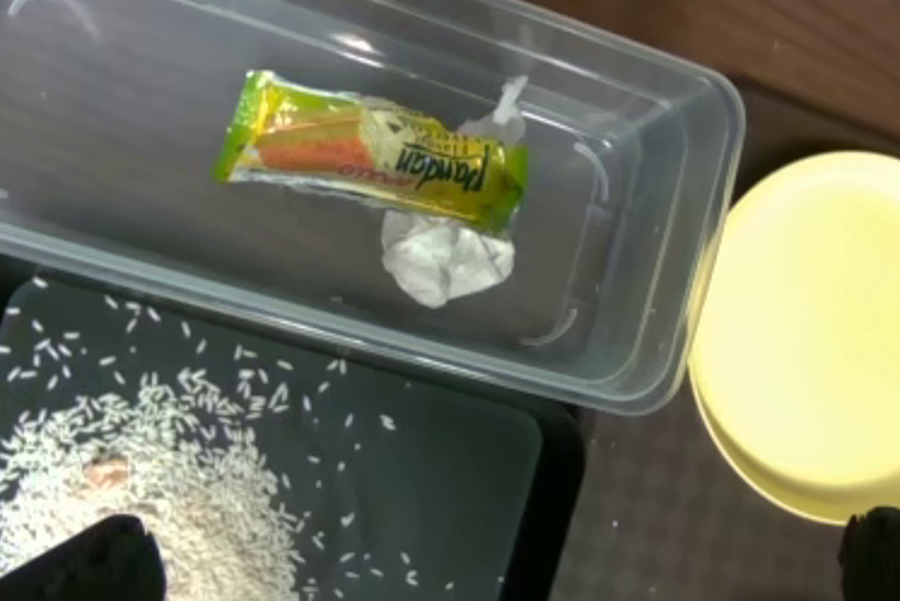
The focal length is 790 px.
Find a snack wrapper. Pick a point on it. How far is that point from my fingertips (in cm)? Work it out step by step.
Where the fingertips would meet: at (487, 554), depth ≈ 9.5 cm
Snack wrapper: at (314, 141), depth ≈ 34.0 cm
Ahead = object depth − fingertip depth = 34.0 − 9.5 = 24.5 cm
Right of the fingertips ≈ -7.7 cm
Down from the fingertips ≈ -9.3 cm
Distance = √(ahead² + right² + down²) = √(24.5² + (-7.7)² + (-9.3)²) = 27.3 cm
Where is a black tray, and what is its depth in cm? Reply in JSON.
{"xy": [454, 491], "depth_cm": 37.5}
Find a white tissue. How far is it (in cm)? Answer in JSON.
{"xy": [450, 261], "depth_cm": 34.3}
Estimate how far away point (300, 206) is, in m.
0.37
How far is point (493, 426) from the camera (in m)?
0.38
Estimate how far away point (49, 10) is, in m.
0.35
